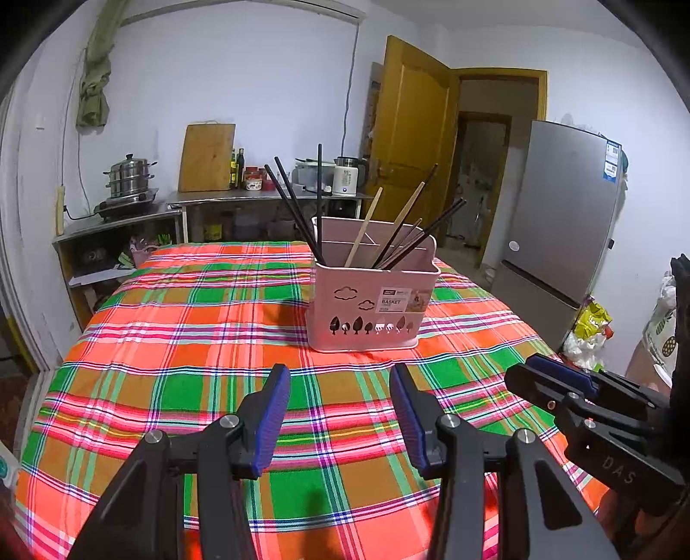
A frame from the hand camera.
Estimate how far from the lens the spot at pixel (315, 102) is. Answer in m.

1.442

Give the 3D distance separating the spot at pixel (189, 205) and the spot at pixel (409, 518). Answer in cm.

133.3

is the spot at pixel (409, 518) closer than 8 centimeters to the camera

no

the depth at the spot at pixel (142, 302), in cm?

32.8

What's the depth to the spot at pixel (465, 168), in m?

3.194

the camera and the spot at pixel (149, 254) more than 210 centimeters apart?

no

